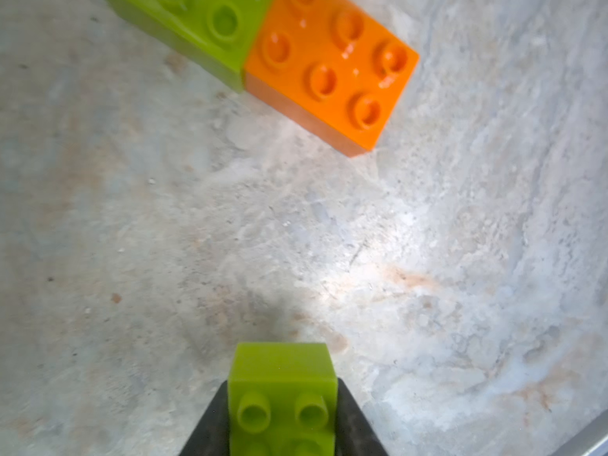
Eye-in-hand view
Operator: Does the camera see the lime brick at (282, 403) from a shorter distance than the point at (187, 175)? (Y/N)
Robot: Y
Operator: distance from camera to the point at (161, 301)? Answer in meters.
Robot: Around 0.098 m
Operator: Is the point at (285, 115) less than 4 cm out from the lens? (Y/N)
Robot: N
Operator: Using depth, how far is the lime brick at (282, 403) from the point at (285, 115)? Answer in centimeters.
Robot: Around 8.8 cm
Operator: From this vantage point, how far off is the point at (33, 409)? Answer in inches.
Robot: Around 3.7 in
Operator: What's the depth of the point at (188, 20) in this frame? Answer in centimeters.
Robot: Around 7.1 cm
